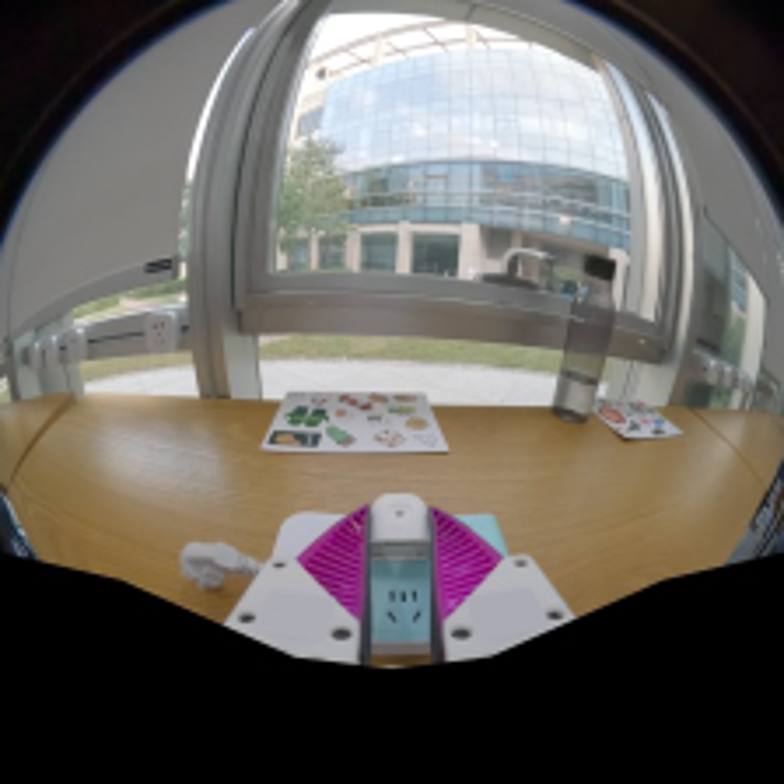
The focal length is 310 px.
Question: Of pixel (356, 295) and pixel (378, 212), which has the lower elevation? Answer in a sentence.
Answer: The one that's lower is pixel (356, 295).

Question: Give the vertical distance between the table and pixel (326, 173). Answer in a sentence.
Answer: Relative to the table, the height of pixel (326, 173) is 14.0 inches.

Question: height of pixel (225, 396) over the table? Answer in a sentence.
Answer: Relative to the table, the height of pixel (225, 396) is 0.0 inches.

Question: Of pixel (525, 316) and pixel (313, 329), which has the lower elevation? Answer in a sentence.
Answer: Of pixel (525, 316) and pixel (313, 329), pixel (313, 329) is lower.

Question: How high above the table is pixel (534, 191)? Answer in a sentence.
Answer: Measured up from the table, pixel (534, 191) is at 14.4 inches.

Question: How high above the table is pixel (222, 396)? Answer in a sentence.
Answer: Relative to the table, the height of pixel (222, 396) is 0.0 inches.

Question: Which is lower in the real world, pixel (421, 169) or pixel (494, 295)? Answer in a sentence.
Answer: Of pixel (421, 169) and pixel (494, 295), pixel (494, 295) is lower.

